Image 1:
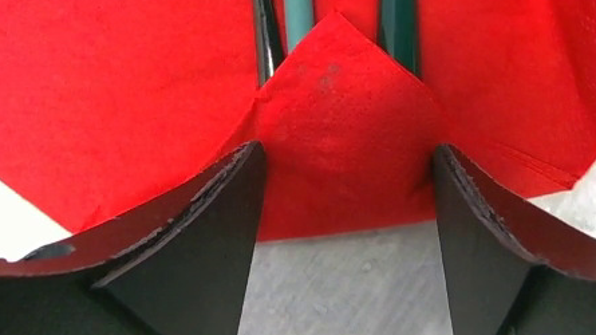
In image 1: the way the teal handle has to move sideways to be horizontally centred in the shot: left.
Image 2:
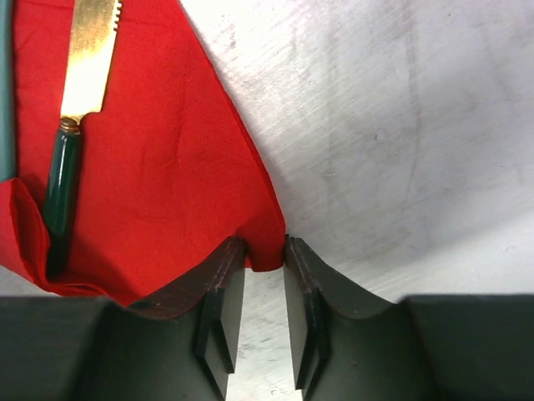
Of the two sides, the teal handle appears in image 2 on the left.
